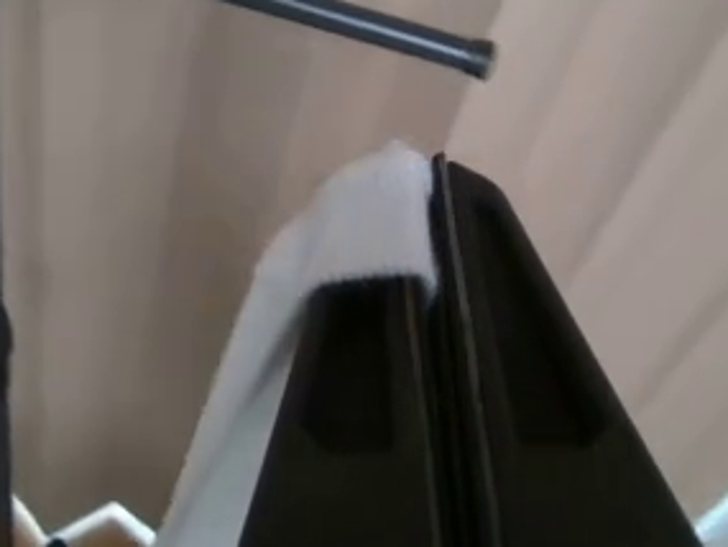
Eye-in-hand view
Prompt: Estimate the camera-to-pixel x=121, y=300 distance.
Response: about 107.3 cm

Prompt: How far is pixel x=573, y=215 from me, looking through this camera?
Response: about 87.2 cm

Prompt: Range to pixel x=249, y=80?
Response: about 80.0 cm

